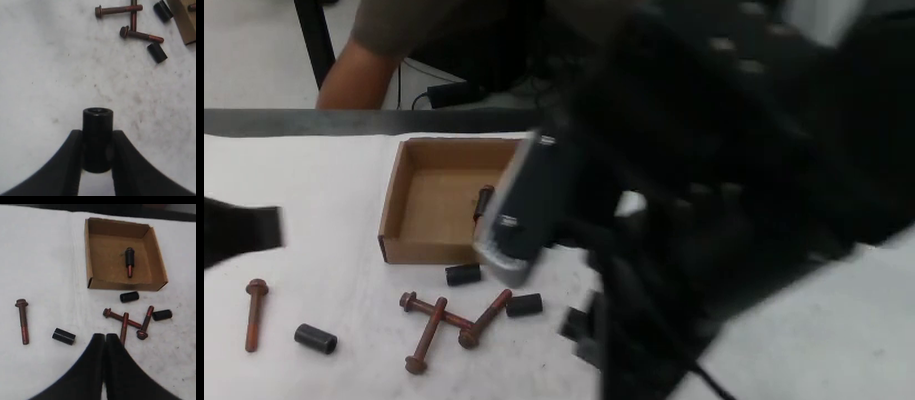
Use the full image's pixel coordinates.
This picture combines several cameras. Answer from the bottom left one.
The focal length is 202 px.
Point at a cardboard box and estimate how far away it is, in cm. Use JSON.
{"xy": [95, 253], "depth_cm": 43.2}
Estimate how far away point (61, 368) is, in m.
0.31
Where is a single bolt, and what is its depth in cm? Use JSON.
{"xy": [22, 321], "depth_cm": 32.5}
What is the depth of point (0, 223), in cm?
41.8
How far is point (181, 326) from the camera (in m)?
0.39
